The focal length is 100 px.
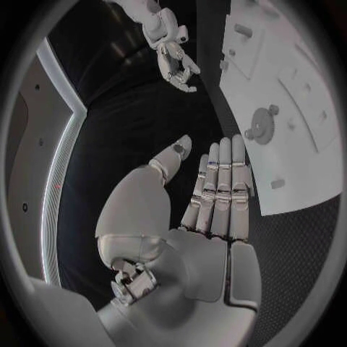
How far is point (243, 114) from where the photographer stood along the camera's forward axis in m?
0.223

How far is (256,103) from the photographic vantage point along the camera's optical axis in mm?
158

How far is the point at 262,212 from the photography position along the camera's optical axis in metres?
0.167

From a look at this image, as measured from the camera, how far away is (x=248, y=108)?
19.3 cm

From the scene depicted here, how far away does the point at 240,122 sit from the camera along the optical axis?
24.9 centimetres

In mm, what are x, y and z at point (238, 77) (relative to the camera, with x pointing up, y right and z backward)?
(212, 174, -191)

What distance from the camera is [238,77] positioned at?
193 mm

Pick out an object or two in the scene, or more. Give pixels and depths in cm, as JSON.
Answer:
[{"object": "gear", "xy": [260, 127], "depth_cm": 14.8}]

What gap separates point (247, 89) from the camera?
17.6 centimetres

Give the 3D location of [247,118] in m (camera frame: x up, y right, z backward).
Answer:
(0.118, 0.192, -0.211)

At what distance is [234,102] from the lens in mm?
255
